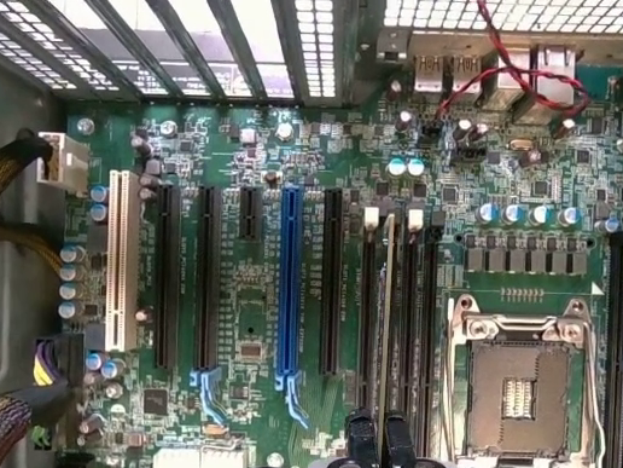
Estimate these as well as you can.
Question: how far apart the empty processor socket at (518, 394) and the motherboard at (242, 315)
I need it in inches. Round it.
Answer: 6 in

